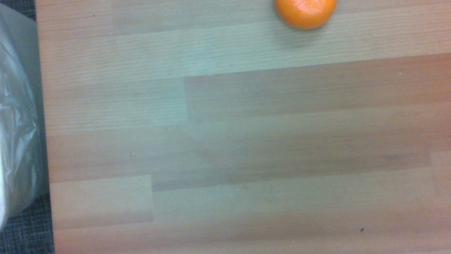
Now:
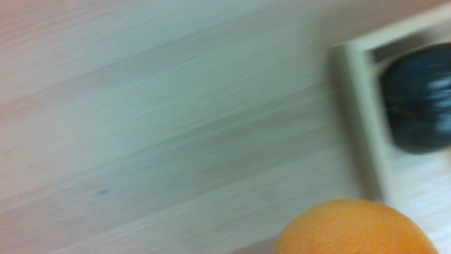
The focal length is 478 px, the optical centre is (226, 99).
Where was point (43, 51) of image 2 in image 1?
out of view
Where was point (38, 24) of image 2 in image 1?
out of view
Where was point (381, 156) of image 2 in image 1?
out of view
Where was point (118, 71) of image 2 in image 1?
out of view
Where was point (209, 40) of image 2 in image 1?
out of view
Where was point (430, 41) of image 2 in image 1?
out of view
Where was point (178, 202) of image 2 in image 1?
[358, 7]
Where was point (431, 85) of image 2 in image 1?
out of view
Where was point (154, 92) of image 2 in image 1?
out of view
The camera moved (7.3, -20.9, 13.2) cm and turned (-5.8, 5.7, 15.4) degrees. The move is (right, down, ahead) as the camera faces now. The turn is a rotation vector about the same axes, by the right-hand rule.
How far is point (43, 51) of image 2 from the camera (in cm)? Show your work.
Same point in image 1: out of view, so can't triangulate
Depth by eye ~ 27.9 cm
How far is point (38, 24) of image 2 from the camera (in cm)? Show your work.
Same point in image 1: out of view, so can't triangulate
Depth by eye ~ 27.8 cm
